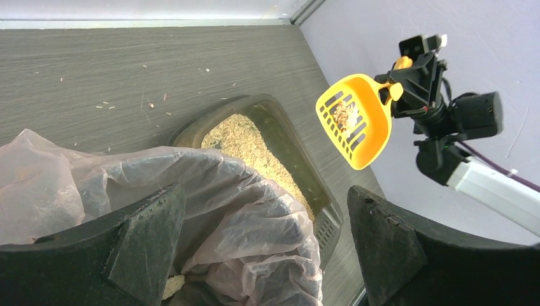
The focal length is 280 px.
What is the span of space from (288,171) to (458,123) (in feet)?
1.05

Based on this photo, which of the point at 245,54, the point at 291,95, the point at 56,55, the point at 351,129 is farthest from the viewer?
the point at 291,95

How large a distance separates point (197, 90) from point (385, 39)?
0.50 meters

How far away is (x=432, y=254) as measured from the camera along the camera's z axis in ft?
0.23

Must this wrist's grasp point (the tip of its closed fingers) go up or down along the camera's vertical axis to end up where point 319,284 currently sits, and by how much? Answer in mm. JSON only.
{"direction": "down", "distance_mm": 93}

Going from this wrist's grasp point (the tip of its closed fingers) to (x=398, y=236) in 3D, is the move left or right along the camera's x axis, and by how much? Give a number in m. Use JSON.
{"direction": "right", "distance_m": 0.044}

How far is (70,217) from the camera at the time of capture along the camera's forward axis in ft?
0.48

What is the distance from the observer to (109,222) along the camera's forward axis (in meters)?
0.09

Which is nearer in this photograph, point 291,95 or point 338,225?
point 338,225

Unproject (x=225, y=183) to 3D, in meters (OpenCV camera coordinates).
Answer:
(-0.039, 0.025, 0.240)

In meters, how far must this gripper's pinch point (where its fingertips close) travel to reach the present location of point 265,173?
0.41

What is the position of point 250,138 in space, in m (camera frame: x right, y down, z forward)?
(-0.041, -0.035, 0.566)

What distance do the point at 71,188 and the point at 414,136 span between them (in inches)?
30.43

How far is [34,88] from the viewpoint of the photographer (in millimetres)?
386

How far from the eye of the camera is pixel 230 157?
22.8cm

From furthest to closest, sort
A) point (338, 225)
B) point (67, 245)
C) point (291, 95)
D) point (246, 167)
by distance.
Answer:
point (291, 95), point (338, 225), point (246, 167), point (67, 245)

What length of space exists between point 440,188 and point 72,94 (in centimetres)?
84.8

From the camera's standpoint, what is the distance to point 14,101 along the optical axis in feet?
1.21

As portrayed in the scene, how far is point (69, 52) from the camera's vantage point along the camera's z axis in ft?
1.40

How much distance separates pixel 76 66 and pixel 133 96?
3.56 inches

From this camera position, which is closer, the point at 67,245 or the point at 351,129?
the point at 67,245

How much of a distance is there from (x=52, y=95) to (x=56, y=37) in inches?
4.02

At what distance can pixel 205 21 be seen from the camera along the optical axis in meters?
0.62

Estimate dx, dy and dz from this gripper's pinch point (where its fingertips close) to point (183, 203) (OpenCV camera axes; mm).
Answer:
(-44, 8, -2)

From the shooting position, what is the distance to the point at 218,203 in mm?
257

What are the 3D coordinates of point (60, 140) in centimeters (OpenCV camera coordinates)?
(-29.6, -2.0, 38.4)

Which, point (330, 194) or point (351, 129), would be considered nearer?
point (351, 129)
